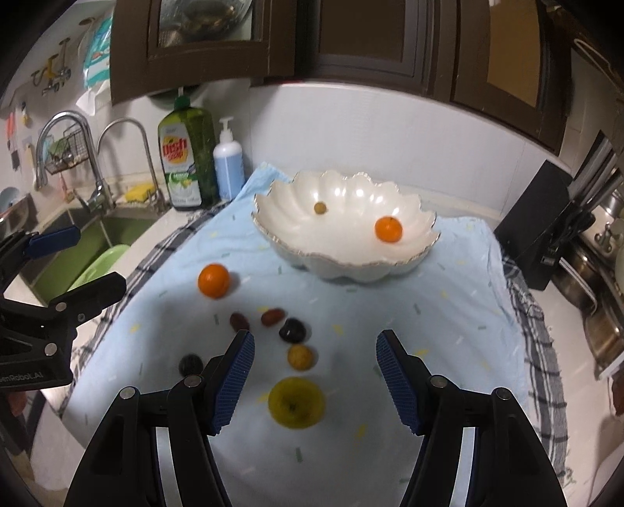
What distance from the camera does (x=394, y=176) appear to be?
45.5 cm

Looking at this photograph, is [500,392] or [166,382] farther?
[166,382]

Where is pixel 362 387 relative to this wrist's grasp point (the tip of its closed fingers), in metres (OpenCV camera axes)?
(0.046, 0.081, 0.085)

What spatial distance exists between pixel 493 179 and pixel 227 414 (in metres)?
0.587

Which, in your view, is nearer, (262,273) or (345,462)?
(345,462)

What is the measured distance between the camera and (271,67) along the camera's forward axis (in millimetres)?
318

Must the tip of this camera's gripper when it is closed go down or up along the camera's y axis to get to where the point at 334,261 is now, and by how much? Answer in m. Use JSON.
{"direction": "up", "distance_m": 0.043}

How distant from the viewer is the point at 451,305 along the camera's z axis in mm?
296

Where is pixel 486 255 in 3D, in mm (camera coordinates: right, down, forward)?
(325, -25, 373)

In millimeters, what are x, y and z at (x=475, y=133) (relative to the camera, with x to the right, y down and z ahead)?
(320, -269, 344)

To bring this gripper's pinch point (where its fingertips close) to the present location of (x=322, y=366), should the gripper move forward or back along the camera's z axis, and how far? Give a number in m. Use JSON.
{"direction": "forward", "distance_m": 0.103}

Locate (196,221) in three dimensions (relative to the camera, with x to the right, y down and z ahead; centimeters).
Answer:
(-22.4, -8.8, 40.8)

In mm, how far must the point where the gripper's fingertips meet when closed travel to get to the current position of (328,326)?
145

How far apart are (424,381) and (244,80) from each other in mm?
540

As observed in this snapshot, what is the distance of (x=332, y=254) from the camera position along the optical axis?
14.13 inches

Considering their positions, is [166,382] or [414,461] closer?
[414,461]

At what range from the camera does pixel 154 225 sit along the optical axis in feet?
1.414

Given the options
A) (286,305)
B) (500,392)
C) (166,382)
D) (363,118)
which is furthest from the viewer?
(363,118)

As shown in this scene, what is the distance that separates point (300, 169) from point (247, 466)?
50.9 cm

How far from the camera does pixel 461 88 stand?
332 millimetres

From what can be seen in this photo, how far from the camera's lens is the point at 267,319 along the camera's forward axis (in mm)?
265

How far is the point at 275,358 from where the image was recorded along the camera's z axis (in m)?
0.237

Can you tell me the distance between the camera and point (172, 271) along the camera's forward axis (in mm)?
318

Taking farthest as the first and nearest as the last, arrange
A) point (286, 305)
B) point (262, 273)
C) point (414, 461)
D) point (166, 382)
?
point (262, 273) → point (286, 305) → point (166, 382) → point (414, 461)

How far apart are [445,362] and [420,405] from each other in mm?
210

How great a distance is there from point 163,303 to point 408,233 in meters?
0.386

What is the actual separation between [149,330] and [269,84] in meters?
0.473
